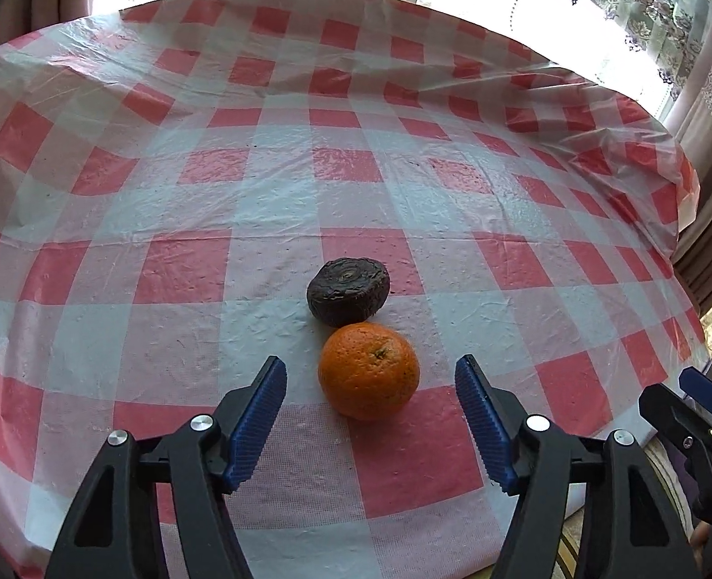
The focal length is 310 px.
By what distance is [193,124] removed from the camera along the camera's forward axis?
0.274m

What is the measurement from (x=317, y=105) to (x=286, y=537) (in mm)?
412

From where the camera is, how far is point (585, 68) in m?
0.483

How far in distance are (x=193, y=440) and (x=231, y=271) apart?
0.117 m

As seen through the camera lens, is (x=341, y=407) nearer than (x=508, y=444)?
No

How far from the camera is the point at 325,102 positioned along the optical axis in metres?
0.350

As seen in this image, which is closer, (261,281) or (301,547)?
(301,547)

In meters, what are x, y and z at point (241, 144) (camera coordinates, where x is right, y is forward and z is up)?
(-0.108, 0.255, 0.134)

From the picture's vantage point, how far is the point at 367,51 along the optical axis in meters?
0.383

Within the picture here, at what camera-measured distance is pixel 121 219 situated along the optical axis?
0.178 meters

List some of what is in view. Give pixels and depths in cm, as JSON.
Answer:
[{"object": "dark wrinkled fruit", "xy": [348, 291], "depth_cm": 13.9}, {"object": "red-and-white checked tablecloth", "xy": [421, 201], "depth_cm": 23.9}, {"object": "orange", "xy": [368, 371], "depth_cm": 11.3}]

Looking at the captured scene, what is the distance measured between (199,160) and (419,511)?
293mm

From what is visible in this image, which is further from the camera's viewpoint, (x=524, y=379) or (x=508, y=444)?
(x=524, y=379)

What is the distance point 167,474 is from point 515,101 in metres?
0.632

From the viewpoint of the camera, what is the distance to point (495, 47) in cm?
40.7

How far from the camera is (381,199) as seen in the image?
0.757ft

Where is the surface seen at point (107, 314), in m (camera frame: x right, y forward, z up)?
(-0.142, 0.135, -0.015)

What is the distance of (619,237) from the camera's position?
0.969 ft
